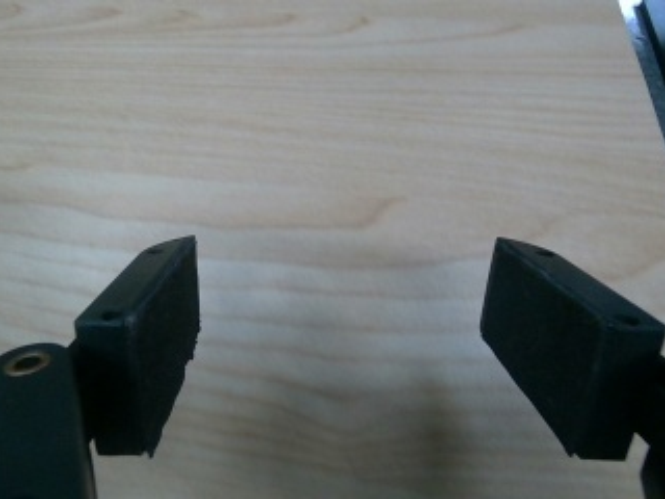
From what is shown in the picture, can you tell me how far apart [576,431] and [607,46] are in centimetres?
17.5

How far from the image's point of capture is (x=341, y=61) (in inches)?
7.32

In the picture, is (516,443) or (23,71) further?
(23,71)

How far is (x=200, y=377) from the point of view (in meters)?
0.123

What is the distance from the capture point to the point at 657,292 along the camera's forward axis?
0.138 meters

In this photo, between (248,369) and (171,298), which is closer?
(171,298)

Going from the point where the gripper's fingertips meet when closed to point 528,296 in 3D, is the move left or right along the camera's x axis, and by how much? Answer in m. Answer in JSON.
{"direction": "right", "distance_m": 0.037}

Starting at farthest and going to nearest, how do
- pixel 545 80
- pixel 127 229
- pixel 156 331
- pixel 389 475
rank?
pixel 545 80 → pixel 127 229 → pixel 389 475 → pixel 156 331

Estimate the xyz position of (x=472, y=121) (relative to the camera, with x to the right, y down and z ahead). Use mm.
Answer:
(51, -47, 170)

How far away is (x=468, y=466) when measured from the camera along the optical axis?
114mm

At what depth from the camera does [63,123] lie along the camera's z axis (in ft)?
0.553

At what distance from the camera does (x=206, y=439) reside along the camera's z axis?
4.52 inches

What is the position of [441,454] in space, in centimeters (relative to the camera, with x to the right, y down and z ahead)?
(2.7, 5.1, 11.5)

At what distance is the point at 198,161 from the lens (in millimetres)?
160

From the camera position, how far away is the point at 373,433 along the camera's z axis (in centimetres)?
11.7

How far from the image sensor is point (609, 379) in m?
0.072

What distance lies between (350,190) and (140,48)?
0.389 ft

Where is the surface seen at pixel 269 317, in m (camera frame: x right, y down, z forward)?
(-0.019, 0.020, 0.132)

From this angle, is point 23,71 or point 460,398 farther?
point 23,71

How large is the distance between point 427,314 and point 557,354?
0.178 ft

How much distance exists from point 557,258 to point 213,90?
0.468ft

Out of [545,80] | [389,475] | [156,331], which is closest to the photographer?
[156,331]

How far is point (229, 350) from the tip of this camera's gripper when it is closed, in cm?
3.9

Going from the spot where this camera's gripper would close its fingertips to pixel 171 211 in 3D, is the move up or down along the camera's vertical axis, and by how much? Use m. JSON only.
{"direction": "up", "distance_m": 0.019}

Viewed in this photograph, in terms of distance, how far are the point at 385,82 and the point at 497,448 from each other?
13.4cm

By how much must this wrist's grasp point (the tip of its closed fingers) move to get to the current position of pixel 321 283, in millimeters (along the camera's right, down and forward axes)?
(-3, 4, 25)

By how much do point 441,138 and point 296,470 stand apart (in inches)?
4.71
